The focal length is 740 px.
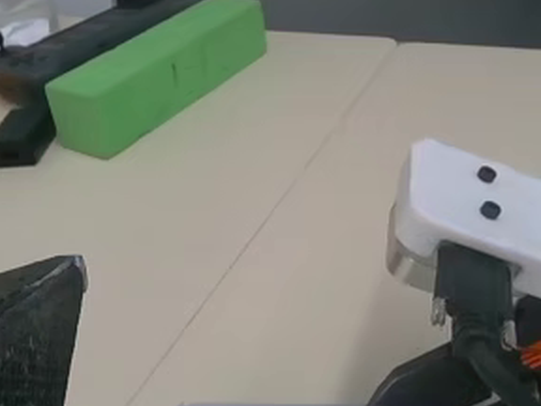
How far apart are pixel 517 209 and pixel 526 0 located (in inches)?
31.21

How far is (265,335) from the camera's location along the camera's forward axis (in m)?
0.355

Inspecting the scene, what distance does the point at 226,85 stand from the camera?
0.622 m

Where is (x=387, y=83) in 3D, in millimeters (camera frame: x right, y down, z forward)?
(91, -92, 581)

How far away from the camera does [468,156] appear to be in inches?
8.67

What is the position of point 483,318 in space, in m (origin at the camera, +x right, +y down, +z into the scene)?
(0.051, 0.028, 0.178)

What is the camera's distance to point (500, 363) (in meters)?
0.176

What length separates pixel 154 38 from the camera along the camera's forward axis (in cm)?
59.1

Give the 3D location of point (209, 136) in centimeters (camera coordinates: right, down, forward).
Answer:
(-4.4, -4.8, 54.9)

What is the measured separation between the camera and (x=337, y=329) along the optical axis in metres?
0.352

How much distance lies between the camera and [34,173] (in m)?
0.539

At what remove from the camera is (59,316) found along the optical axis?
0.092 metres

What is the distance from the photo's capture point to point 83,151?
0.548m
